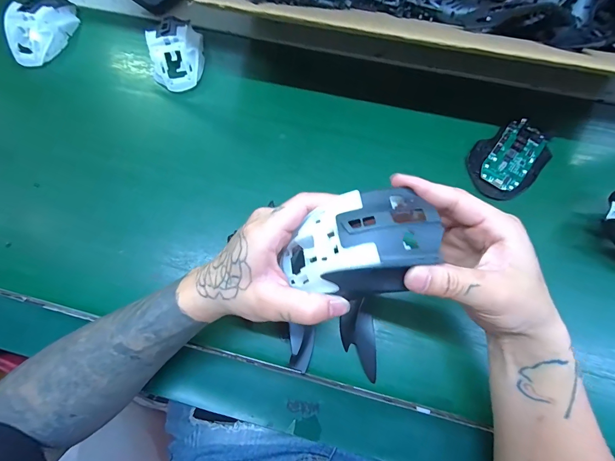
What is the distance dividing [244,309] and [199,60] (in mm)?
357

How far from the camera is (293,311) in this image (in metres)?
0.207

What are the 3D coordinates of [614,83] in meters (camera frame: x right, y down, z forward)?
(0.391, -0.186, 0.395)

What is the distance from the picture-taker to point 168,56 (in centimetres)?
41.0

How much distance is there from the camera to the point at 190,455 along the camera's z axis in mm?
404

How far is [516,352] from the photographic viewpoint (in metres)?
0.222

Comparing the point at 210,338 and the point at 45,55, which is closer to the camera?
the point at 210,338

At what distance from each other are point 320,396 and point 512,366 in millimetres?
168

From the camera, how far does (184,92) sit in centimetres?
42.1

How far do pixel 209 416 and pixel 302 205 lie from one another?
353 millimetres

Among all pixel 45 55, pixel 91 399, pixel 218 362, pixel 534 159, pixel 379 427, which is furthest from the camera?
pixel 45 55

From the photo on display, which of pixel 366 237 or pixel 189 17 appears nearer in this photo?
pixel 366 237

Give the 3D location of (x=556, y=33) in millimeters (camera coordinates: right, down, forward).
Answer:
(249, -196, 313)

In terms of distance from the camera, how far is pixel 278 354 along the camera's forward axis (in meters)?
0.312

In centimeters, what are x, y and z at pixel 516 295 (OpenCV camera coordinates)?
(12.9, 4.0, 18.8)

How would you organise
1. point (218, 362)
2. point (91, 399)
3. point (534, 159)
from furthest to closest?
point (534, 159) > point (218, 362) > point (91, 399)

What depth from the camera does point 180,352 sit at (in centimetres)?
33.0

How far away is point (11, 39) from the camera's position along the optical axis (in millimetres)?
431

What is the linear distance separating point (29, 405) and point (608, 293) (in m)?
0.525

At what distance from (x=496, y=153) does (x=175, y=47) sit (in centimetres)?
41.7

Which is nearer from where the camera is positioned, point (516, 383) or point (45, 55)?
point (516, 383)

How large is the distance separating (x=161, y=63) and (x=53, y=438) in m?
0.409

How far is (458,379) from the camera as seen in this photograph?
31.1cm
